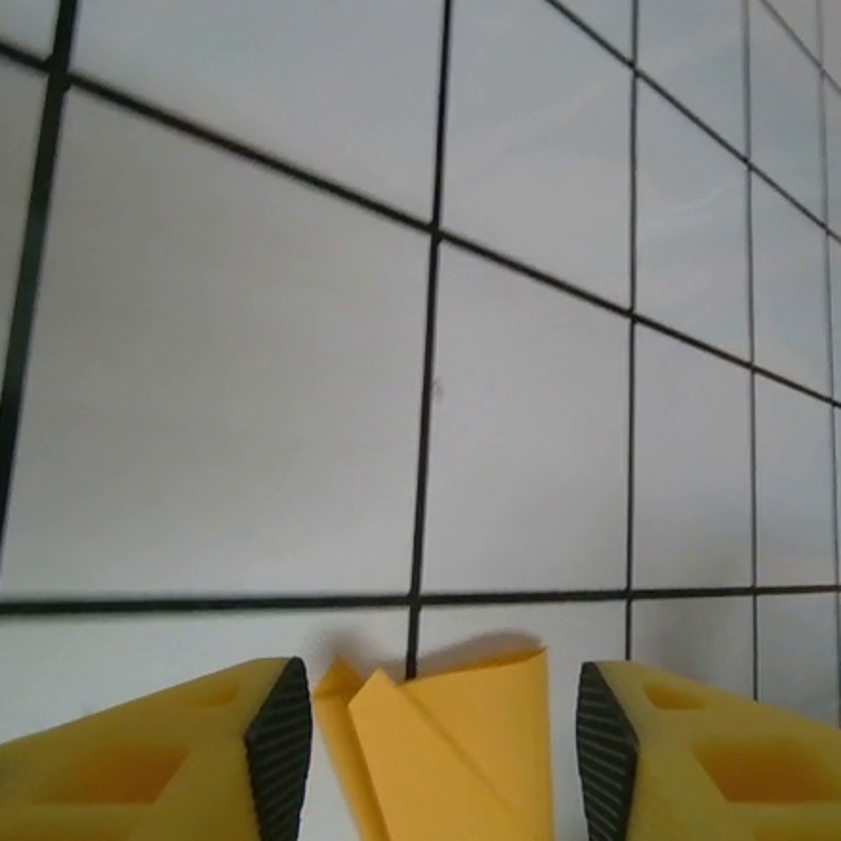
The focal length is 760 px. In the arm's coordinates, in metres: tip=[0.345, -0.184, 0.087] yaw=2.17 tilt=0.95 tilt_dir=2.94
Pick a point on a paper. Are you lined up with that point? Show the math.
Paper: pixel (456, 759)
Going straight down, the gripper lands at: (164, 629)
Gap right in the picture ≈ 0.082 m
Gap up in the picture ≈ -0.041 m
Picture right, in the arm's axes = (cos(yaw), sin(yaw)) = (cos(2.17), sin(2.17)) = (-0.564, 0.826)
Picture up, in the arm's axes = (-sin(yaw), cos(yaw)) = (-0.826, -0.564)
Move = gap right * picture right + gap up * picture up = 0.082 * (-0.564, 0.826) + (-0.041) * (-0.826, -0.564) = (-0.012, 0.091) m
New position = tip + move = (0.345, -0.184) + (-0.012, 0.091) = (0.333, -0.093) m
Length of the move = sqrt((-0.012)^2 + 0.091^2) = 0.092 m
Lined up (within 0.02 m)? 0.092 >= 0.02, so no
